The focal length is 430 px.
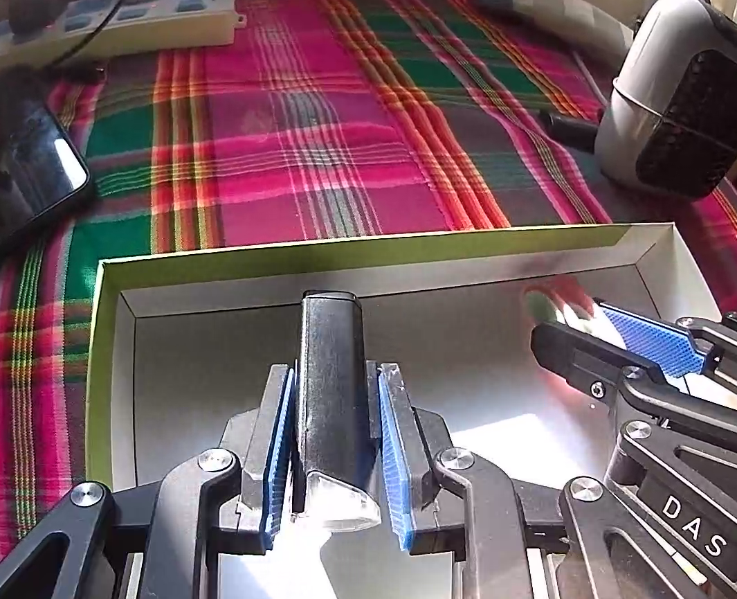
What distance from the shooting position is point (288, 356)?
0.465ft

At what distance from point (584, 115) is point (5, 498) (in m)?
0.402

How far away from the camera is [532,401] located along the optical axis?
151 mm

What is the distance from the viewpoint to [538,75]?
0.969ft

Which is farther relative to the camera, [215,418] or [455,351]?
[455,351]

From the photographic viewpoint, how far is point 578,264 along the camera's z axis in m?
0.178

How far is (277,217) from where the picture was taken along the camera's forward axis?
17.0cm

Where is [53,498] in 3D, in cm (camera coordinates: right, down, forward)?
(-10.0, 6.8, 10.0)

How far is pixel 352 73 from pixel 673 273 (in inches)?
8.57

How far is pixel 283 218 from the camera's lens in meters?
0.170

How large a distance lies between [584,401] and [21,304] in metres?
0.228

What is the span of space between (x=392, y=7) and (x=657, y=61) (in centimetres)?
24.1

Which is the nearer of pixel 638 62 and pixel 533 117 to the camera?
pixel 638 62

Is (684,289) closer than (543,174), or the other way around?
(684,289)

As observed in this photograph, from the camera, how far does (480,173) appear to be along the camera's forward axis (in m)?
0.211

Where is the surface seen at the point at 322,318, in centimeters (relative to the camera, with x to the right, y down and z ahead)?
(-1.3, 0.5, 11.8)

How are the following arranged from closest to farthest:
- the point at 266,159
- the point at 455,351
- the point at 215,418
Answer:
the point at 215,418
the point at 455,351
the point at 266,159

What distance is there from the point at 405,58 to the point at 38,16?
0.269 meters

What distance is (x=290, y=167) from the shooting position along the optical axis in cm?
18.4

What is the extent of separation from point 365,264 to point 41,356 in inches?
4.85

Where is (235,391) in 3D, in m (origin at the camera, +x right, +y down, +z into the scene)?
(-0.043, 0.030, 0.132)

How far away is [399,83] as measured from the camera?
24.3 cm

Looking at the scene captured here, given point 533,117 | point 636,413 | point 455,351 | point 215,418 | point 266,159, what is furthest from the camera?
point 533,117
